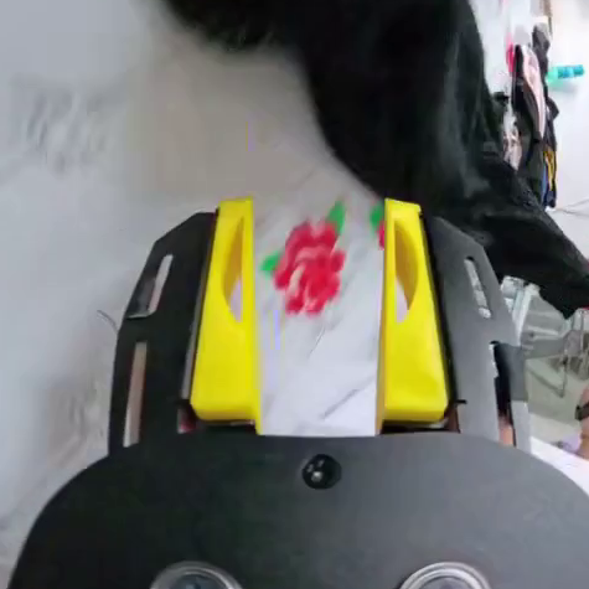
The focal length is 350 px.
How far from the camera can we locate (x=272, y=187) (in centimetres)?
23.1

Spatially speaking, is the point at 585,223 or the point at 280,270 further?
the point at 585,223

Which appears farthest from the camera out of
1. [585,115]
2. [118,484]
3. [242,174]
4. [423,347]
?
[585,115]

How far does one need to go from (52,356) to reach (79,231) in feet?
0.214

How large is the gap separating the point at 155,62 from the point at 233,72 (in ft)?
0.169

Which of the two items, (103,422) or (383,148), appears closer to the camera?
(103,422)

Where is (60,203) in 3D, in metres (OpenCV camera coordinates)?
(-0.110, -0.035, 0.139)

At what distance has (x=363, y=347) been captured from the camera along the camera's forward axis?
0.390m

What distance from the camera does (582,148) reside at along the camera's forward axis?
1433 mm

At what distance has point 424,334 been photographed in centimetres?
7.9

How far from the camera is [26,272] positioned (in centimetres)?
13.7

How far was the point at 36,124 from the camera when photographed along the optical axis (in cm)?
11.8

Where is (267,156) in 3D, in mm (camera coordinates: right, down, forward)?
(-19, -90, 218)

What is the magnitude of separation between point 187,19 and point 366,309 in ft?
1.022

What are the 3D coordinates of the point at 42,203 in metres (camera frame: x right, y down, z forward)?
(-0.116, -0.033, 0.134)

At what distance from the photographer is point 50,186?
133 millimetres

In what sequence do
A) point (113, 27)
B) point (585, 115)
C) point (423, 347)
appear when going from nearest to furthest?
point (423, 347)
point (113, 27)
point (585, 115)

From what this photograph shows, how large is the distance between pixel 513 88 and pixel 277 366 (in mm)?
991

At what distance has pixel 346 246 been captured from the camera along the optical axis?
31.3 cm

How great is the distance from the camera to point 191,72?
16.0 cm

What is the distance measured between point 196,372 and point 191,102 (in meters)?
0.155

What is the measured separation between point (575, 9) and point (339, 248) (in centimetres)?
236.8
